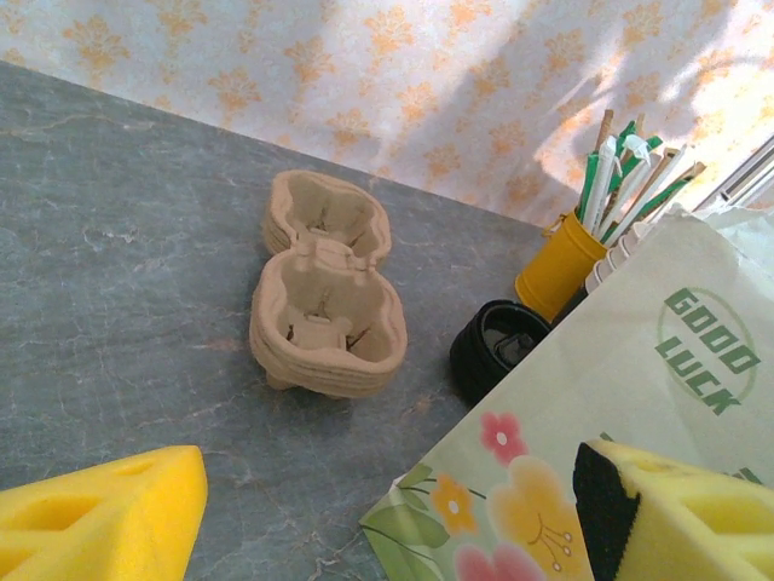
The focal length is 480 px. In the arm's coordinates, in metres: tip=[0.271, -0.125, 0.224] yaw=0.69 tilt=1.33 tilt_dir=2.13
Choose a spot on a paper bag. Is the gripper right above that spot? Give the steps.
Paper bag: at (629, 401)
Where the gripper would land: below the image
Gap right in the image ~ 0.091 m
Gap up in the image ~ 0.046 m
Image right, in the arm's axes = (cos(yaw), sin(yaw)) = (cos(0.69), sin(0.69)) = (0.771, 0.637)
Image up, in the arm's axes = (-sin(yaw), cos(yaw)) = (-0.637, 0.771)
Move = gap right * image right + gap up * image up = 0.091 * (0.771, 0.637) + 0.046 * (-0.637, 0.771) = (0.041, 0.093) m
New position = tip + move = (0.271, -0.125) + (0.041, 0.093) = (0.312, -0.032) m
Length of the move = sqrt(0.041**2 + 0.093**2) = 0.102 m
Lined up (within 0.02 m)? 0.102 >= 0.02, so no
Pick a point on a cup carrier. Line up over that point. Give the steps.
Cup carrier: at (328, 309)
Where the gripper would land: below the image
Gap right in the image ~ 0.034 m
Gap up in the image ~ 0.221 m
Image right, in the arm's axes = (cos(yaw), sin(yaw)) = (cos(0.69), sin(0.69)) = (0.771, 0.637)
Image up, in the arm's axes = (-sin(yaw), cos(yaw)) = (-0.637, 0.771)
Move = gap right * image right + gap up * image up = 0.034 * (0.771, 0.637) + 0.221 * (-0.637, 0.771) = (-0.115, 0.192) m
New position = tip + move = (0.271, -0.125) + (-0.115, 0.192) = (0.156, 0.067) m
Length of the move = sqrt((-0.115)**2 + 0.192**2) = 0.224 m
Lined up to begin with (within 0.02 m)? 0.224 >= 0.02, so no
